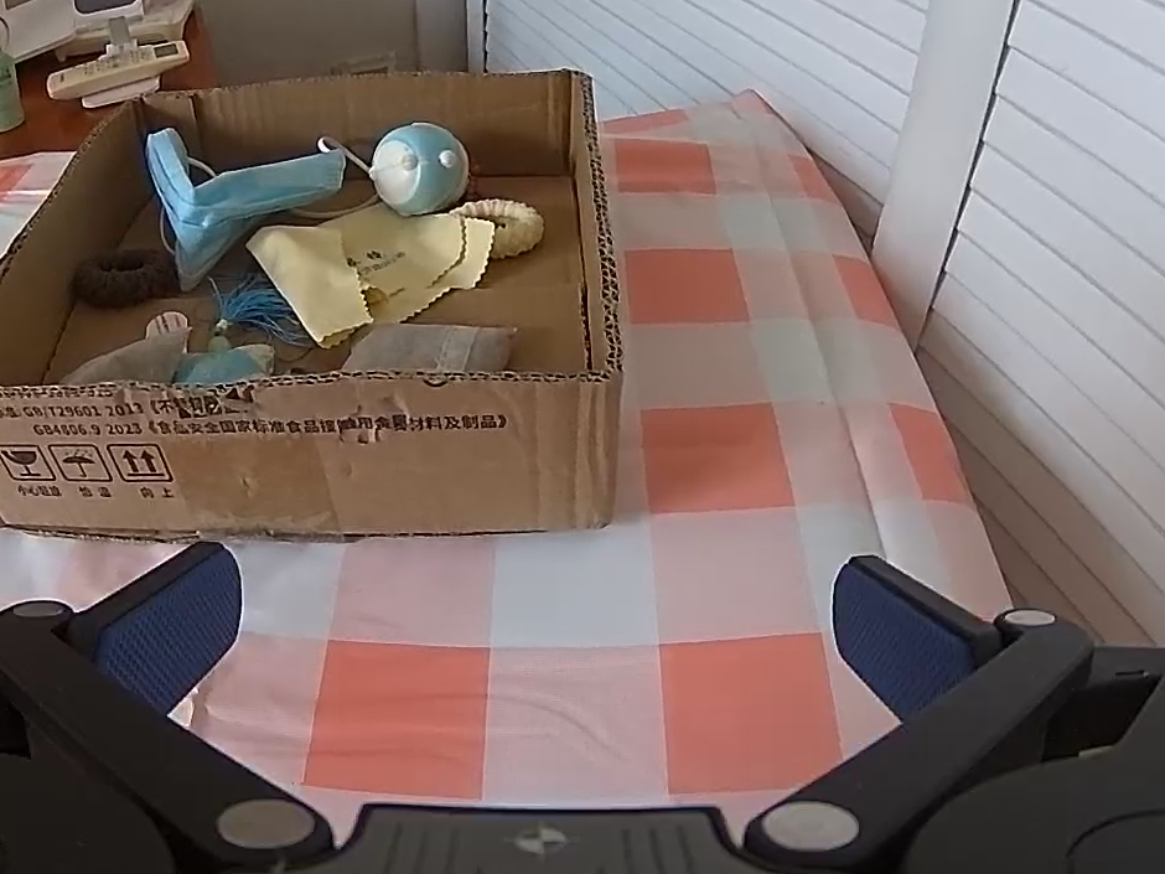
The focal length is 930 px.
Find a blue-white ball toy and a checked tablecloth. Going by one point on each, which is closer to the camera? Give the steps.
Blue-white ball toy: at (420, 163), depth ~ 43.9 cm
Checked tablecloth: at (695, 609), depth ~ 30.5 cm
Comparison: 30.5 < 43.9
Closer to the camera: checked tablecloth
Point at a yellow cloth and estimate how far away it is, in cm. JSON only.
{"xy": [373, 267], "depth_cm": 42.5}
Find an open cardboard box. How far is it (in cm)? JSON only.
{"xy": [299, 461], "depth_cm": 29.8}
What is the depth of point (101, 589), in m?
0.309
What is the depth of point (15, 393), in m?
0.276
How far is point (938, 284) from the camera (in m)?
0.448
